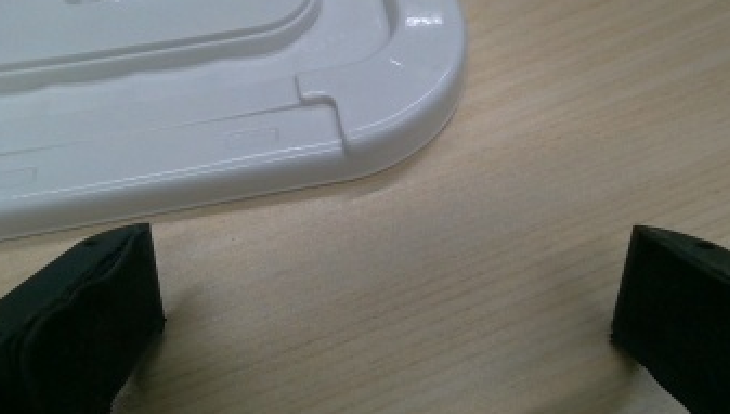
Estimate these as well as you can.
[INFO] farther object (the spot at pixel <633, 33> | the spot at pixel <33, 148>): the spot at pixel <633, 33>
[INFO] farther object (the spot at pixel <434, 7> | the spot at pixel <189, 332>): the spot at pixel <434, 7>
[INFO] Distance (the spot at pixel <501, 321>, the spot at pixel <33, 148>): 11.2 cm
[INFO] depth reading for the spot at pixel <501, 321>: 10.0 cm
